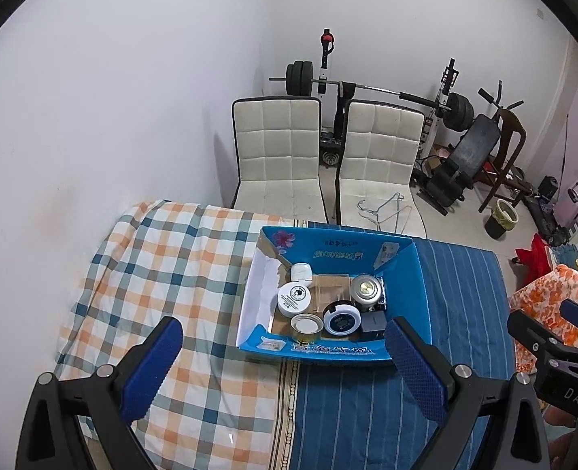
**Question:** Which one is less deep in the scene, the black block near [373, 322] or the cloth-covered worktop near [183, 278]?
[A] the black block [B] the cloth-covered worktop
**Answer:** [A] the black block

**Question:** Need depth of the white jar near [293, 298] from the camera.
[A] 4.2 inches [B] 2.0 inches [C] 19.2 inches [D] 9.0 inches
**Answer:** [C] 19.2 inches

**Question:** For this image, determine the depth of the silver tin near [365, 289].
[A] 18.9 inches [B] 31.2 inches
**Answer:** [A] 18.9 inches

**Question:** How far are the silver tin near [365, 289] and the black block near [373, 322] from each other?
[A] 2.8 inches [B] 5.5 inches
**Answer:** [A] 2.8 inches

